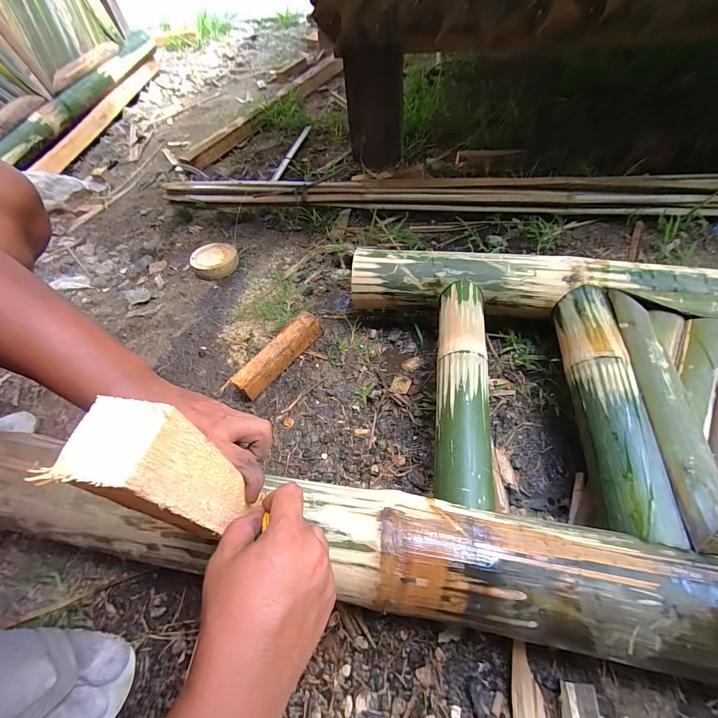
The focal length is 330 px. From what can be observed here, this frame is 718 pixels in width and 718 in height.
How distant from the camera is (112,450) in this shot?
0.158 metres

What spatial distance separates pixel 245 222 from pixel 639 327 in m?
0.897

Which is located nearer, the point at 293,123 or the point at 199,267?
the point at 199,267

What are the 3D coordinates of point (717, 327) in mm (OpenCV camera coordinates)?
(477, -42, 439)

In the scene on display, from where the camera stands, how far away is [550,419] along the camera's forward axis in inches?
19.45

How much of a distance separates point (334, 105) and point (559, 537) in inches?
62.27

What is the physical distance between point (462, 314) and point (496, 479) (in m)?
0.234

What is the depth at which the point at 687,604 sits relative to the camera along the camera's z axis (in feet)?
0.857

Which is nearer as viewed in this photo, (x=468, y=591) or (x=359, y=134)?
(x=468, y=591)

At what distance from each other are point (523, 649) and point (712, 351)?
427 mm

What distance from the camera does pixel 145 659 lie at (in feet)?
1.181

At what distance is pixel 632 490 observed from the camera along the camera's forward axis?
33.3cm

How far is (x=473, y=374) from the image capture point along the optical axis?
420 millimetres

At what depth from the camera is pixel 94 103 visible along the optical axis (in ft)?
4.195

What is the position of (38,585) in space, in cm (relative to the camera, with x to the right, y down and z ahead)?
(-39.7, 28.1, 40.9)

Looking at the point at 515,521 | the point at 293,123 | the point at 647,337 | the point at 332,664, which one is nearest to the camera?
the point at 515,521

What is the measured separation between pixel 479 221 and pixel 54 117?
1.489 metres

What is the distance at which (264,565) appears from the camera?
0.206 meters

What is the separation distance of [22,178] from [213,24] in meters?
2.182

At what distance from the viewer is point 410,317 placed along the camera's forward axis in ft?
2.087

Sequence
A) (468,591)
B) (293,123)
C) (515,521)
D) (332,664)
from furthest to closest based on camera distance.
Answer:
(293,123)
(332,664)
(515,521)
(468,591)

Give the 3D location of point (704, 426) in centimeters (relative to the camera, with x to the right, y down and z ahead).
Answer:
(38.3, 7.4, 36.6)
